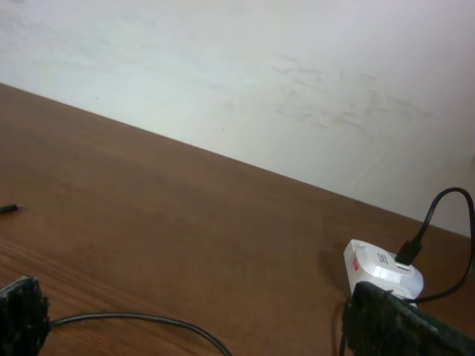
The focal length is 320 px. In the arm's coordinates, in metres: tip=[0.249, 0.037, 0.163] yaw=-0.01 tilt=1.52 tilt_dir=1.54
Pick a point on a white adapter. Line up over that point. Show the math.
White adapter: at (372, 266)
Where the gripper would land: below the image
Gap right in the image ≈ 0.214 m
Gap up in the image ≈ 0.187 m
Image right, in the arm's axes = (cos(yaw), sin(yaw)) = (cos(-0.01), sin(-0.01)) = (1.000, -0.010)
Image up, in the arm's axes = (-sin(yaw), cos(yaw)) = (0.010, 1.000)
Move = gap right × image right + gap up × image up = 0.214 × (1.000, -0.010) + 0.187 × (0.010, 1.000) = (0.216, 0.185) m
New position = tip + move = (0.249, 0.037) + (0.216, 0.185) = (0.465, 0.222) m
Length of the move = √(0.216² + 0.185²) = 0.284 m
Lined up before moving (within 0.02 m)? 0.284 ≥ 0.02, so no
